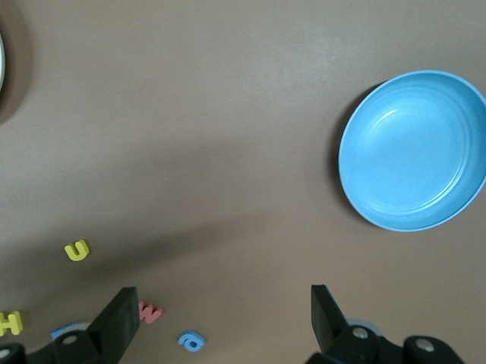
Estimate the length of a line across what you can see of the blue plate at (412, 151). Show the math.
Physical size ≈ 19.7 cm
Opposite edges: (412, 72), (412, 230)
Apparent size = 230 − 72 = 158 px
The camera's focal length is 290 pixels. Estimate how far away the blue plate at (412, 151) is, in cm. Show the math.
Distance from the camera = focal length × physical size ÷ apparent size = 290 × 19.7 ÷ 158 = 36.2 cm
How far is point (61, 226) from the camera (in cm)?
37.5
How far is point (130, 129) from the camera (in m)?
0.354
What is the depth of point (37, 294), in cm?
39.2
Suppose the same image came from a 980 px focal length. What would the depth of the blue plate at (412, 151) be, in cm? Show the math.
Distance from the camera = focal length × physical size ÷ apparent size = 980 × 19.7 ÷ 158 = 122.2 cm
